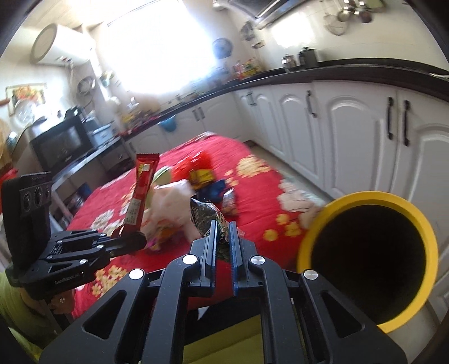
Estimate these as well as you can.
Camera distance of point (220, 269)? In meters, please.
Approximately 0.210 m.
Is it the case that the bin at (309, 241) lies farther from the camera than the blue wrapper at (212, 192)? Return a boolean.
false
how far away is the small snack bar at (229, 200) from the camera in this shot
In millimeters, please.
302 mm.
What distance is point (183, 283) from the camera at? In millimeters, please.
Approximately 63 mm.
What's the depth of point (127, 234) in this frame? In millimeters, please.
I'd say 145 mm.
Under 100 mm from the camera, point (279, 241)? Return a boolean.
false
